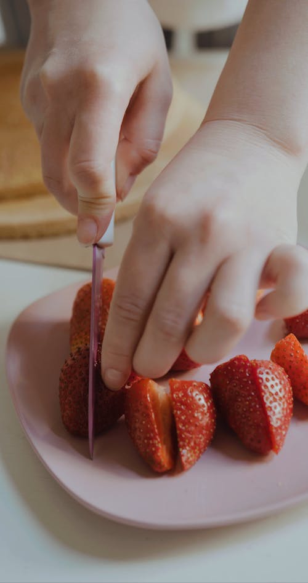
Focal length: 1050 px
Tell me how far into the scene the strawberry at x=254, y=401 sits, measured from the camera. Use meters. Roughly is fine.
0.39 m

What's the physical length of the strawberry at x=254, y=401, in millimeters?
39 mm

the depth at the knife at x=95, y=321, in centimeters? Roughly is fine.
40 cm

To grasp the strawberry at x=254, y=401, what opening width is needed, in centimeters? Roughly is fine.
3 cm

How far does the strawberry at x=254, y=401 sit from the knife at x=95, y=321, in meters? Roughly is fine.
0.07 m

